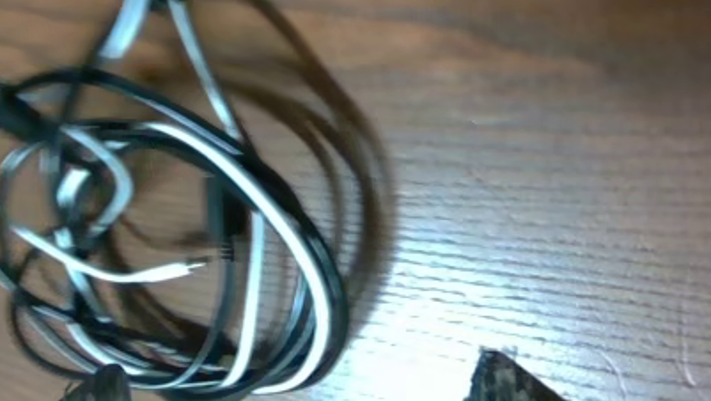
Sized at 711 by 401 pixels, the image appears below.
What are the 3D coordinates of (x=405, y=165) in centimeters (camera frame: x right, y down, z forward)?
(1.4, -1.0, 17.7)

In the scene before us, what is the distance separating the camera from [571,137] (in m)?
0.160

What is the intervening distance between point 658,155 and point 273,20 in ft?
0.376

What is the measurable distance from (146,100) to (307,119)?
0.175ft

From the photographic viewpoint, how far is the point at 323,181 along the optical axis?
0.188m

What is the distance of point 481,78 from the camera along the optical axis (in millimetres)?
164

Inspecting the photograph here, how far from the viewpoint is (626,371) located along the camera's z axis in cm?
16.8

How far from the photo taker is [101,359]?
23.1cm

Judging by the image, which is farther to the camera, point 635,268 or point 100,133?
point 100,133

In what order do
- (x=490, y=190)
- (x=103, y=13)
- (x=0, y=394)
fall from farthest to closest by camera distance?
(x=0, y=394) → (x=103, y=13) → (x=490, y=190)

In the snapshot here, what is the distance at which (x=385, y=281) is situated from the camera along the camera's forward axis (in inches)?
7.41

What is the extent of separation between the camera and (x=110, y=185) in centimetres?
21.5

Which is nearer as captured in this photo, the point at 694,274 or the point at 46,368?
the point at 694,274

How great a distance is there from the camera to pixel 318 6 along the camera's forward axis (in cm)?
17.5

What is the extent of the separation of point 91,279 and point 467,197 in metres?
0.160

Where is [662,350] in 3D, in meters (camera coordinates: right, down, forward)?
(0.082, 0.040, 0.164)

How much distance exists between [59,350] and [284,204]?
0.152m

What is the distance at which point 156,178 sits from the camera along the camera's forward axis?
0.695 feet

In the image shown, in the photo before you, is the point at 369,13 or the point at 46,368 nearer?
the point at 369,13

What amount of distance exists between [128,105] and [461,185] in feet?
0.410

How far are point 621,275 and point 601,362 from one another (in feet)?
0.087

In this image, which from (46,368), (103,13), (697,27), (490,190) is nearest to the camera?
(697,27)

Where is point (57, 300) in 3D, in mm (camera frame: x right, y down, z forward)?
(-136, 46, 248)
